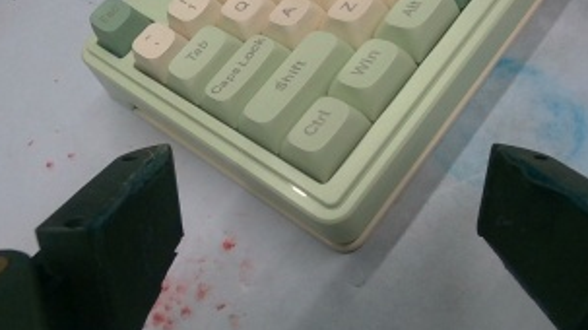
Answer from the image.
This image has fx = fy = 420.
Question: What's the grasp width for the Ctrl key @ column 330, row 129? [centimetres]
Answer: 2.2

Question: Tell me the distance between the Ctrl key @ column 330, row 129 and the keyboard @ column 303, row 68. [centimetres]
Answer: 2.4

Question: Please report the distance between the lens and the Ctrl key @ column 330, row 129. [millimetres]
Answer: 116

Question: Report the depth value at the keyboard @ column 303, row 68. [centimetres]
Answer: 12.7

